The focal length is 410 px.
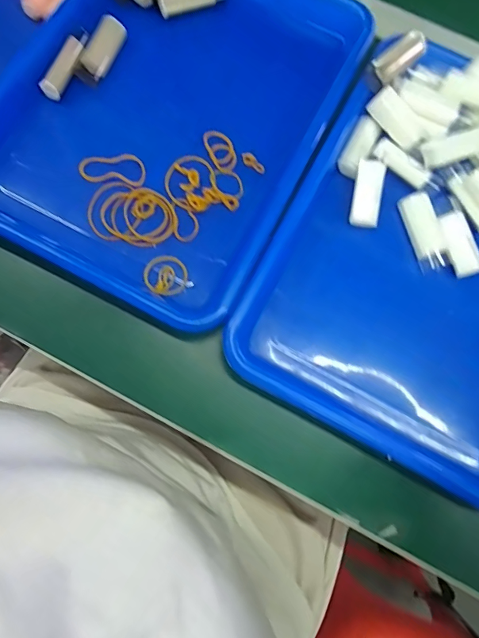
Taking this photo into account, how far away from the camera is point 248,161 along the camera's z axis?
34.3 cm

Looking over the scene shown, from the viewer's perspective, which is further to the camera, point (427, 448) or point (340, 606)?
point (340, 606)

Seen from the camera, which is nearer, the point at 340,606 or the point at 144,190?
the point at 144,190

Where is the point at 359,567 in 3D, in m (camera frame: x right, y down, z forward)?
(0.271, 0.565, 0.995)

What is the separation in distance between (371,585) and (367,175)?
0.975 meters

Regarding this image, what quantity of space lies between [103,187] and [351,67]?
0.232m

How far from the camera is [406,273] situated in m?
0.337

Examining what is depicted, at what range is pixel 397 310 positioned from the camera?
33.6cm

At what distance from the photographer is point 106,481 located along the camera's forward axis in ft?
0.930

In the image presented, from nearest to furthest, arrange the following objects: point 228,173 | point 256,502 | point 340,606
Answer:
point 228,173 < point 256,502 < point 340,606

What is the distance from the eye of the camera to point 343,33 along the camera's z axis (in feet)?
1.207

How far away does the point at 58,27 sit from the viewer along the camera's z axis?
1.065ft

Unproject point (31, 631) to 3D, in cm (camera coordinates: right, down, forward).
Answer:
(-9.8, 14.6, 19.9)

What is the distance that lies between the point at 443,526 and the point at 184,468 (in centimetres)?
25.5

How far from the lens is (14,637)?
0.193 metres

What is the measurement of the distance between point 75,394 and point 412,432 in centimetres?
36.9

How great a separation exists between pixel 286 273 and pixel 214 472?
275 millimetres

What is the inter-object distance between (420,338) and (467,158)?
14.9 cm

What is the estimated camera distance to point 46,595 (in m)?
0.213

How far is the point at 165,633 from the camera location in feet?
0.755

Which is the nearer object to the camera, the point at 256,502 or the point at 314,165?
the point at 314,165

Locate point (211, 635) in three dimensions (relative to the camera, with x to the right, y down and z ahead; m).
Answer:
(-0.017, 0.182, 0.249)

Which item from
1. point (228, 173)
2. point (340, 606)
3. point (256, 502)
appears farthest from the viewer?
point (340, 606)
